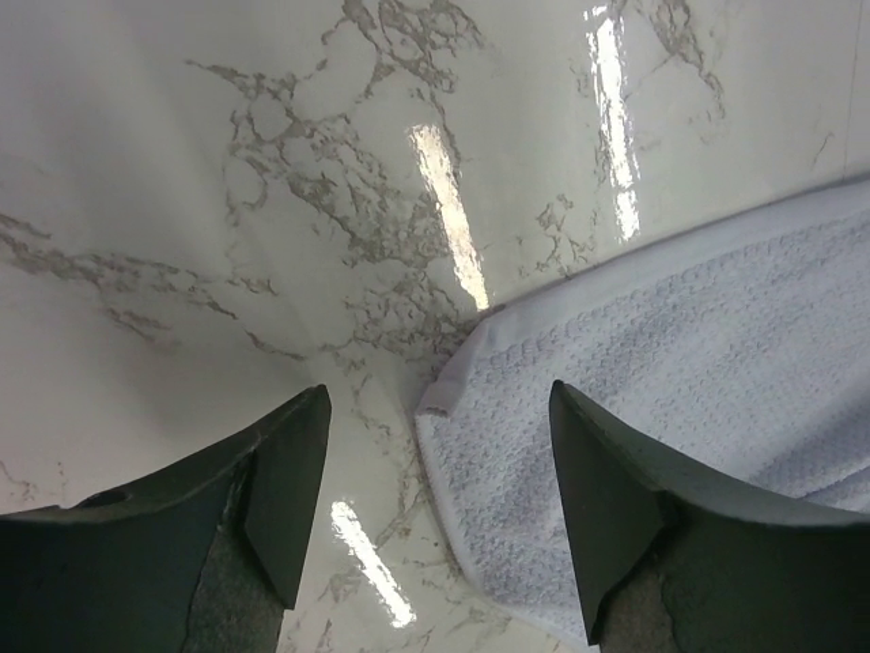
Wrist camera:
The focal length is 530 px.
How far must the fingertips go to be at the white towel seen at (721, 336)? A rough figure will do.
About 0.13 m.
